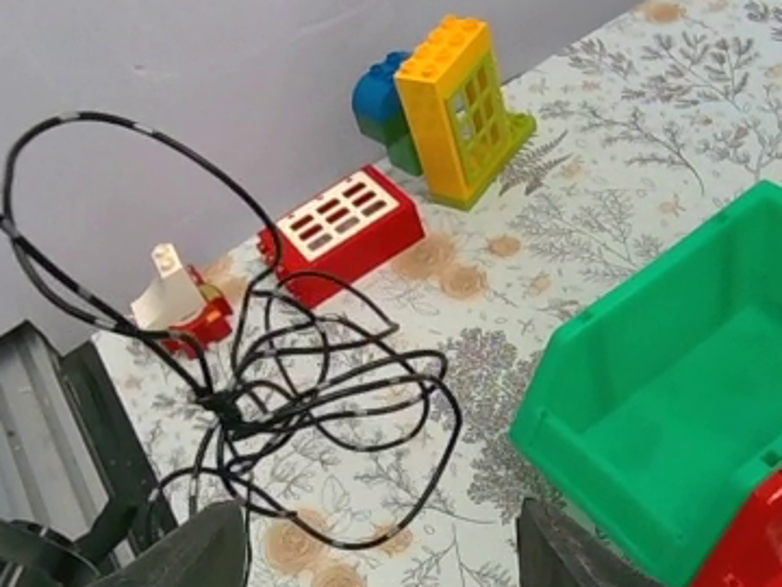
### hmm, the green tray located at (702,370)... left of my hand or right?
right

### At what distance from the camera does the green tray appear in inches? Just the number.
18.4

